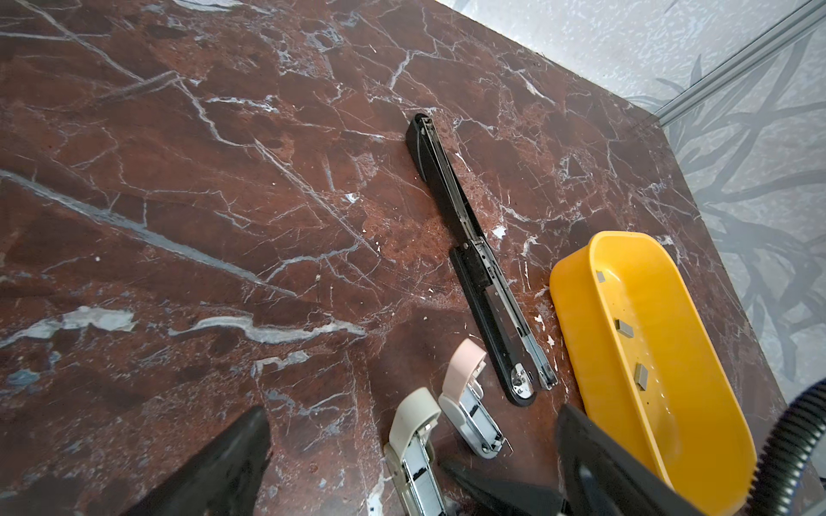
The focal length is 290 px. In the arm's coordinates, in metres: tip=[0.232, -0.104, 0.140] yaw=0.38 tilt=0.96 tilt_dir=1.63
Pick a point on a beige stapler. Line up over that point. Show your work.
Beige stapler: at (413, 429)
Where the gripper would land: (330, 410)
Offset right in the image ~ 0.033 m
Offset up in the image ~ -0.008 m
Image right, in the arm's axes = (cos(yaw), sin(yaw)) = (cos(0.38), sin(0.38)) = (0.929, 0.371)
Image up, in the arm's axes = (-sin(yaw), cos(yaw)) = (-0.371, 0.929)
Move = offset right * image right + offset up * image up = 0.033 * (0.929, 0.371) + (-0.008) * (-0.371, 0.929) = (0.034, 0.005) m
Goal = tip + move = (0.232, -0.104) + (0.034, 0.005) = (0.266, -0.099) m
Length of the move = sqrt(0.034**2 + 0.005**2) = 0.034 m
Lined up already (within 0.02 m)? 0.034 >= 0.02, so no
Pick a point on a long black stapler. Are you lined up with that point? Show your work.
Long black stapler: at (473, 263)
Where the gripper would land: (330, 410)
Offset right in the image ~ 0.117 m
Offset up in the image ~ 0.115 m
Image right, in the arm's axes = (cos(yaw), sin(yaw)) = (cos(0.38), sin(0.38)) = (0.929, 0.371)
Image up, in the arm's axes = (-sin(yaw), cos(yaw)) = (-0.371, 0.929)
Move = offset right * image right + offset up * image up = 0.117 * (0.929, 0.371) + 0.115 * (-0.371, 0.929) = (0.066, 0.150) m
Goal = tip + move = (0.232, -0.104) + (0.066, 0.150) = (0.298, 0.046) m
Length of the move = sqrt(0.066**2 + 0.150**2) = 0.164 m
Lined up (within 0.02 m)? 0.164 >= 0.02, so no
